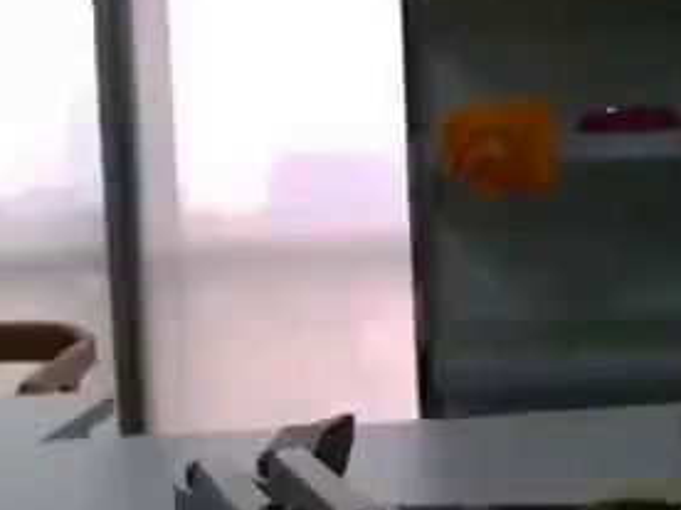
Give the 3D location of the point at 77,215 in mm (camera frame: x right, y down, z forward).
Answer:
(-598, -93, 2008)

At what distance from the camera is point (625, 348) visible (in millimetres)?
1322

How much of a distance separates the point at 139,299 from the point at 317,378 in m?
0.452

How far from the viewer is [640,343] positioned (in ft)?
4.444

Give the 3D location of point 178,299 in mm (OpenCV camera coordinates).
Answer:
(-365, 102, 1985)

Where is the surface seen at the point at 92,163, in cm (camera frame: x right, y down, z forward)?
(-56.3, -21.3, 199.7)

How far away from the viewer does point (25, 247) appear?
2.029 m

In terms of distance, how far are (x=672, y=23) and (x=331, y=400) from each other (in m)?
1.138

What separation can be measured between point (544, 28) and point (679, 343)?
72.4 cm

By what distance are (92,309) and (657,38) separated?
1.419 m

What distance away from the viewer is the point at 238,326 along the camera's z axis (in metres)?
1.967

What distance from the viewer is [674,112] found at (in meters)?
1.368

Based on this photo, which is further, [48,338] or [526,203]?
[48,338]

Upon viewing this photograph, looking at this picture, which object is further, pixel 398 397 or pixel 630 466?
pixel 398 397

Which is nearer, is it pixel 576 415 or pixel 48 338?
pixel 576 415

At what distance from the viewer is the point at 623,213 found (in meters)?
1.623

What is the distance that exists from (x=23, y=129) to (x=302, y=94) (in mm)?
652

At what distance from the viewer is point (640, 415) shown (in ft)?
2.385

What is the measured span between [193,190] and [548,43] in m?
0.880

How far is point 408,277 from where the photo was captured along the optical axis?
1.891 metres

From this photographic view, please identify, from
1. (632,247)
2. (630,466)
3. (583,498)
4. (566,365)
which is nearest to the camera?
(583,498)

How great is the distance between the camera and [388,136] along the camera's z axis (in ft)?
6.174

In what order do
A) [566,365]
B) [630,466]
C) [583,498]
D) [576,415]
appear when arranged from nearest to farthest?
1. [583,498]
2. [630,466]
3. [576,415]
4. [566,365]
